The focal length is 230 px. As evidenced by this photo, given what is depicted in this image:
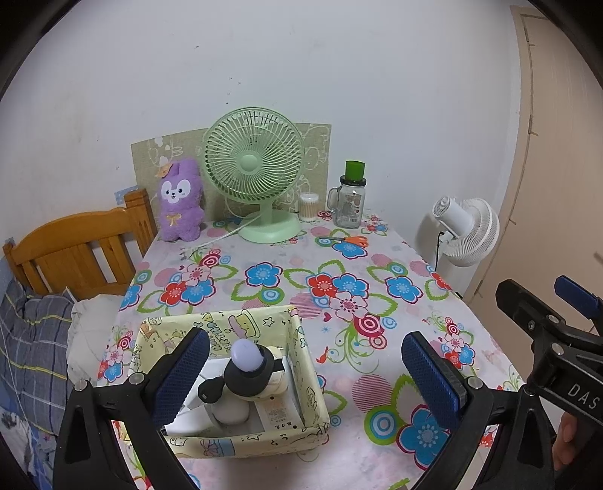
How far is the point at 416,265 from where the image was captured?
0.511 metres

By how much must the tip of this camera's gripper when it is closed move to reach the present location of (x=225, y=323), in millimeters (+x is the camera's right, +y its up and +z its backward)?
(-93, -37, -128)

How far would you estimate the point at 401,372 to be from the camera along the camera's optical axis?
291 mm

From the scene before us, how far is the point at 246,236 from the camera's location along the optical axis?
1.912ft

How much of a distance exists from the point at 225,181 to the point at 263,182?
83 mm

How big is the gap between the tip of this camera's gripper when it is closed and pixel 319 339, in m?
0.231

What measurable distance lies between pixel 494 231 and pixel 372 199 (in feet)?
1.562

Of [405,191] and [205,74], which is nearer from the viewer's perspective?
[205,74]

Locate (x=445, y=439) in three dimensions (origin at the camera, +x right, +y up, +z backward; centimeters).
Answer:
(18.7, -23.2, -19.5)

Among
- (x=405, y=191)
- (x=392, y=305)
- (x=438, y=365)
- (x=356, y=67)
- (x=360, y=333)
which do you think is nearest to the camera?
(x=438, y=365)

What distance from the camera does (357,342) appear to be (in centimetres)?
34.2

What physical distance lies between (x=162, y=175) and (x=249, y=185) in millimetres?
295

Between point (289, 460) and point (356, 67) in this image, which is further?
point (356, 67)

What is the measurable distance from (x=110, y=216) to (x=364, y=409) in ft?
2.619

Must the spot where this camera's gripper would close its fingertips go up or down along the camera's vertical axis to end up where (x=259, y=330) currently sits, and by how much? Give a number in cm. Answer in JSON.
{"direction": "down", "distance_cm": 4.8}

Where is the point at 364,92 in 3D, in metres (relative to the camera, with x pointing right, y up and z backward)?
(0.182, 0.514, -0.543)

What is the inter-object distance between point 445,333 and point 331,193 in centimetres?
47.4

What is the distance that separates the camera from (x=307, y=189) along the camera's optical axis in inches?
27.57

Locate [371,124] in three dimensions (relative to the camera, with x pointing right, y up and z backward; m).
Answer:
(0.211, 0.434, -0.612)

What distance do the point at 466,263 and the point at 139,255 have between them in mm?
1167

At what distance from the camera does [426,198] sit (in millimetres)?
821

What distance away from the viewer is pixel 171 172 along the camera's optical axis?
51.9 centimetres

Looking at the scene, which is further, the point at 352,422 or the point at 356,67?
the point at 356,67

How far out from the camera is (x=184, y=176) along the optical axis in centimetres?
52.6

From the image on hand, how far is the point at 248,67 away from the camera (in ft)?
1.437

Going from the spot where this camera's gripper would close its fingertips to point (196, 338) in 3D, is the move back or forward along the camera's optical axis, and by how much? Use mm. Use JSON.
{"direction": "back", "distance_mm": 34}

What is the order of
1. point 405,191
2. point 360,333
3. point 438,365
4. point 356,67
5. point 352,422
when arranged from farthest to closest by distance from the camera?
point 405,191
point 356,67
point 360,333
point 352,422
point 438,365
